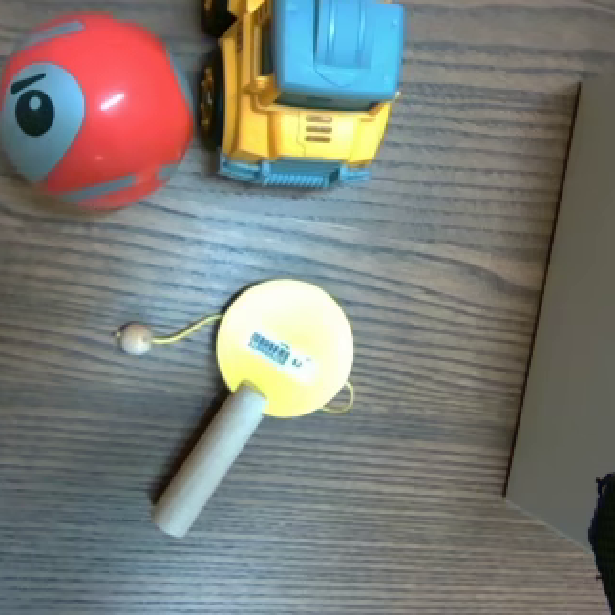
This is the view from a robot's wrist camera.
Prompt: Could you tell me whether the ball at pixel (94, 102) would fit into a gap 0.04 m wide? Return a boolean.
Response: false

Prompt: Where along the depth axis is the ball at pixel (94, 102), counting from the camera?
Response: ~16.8 cm

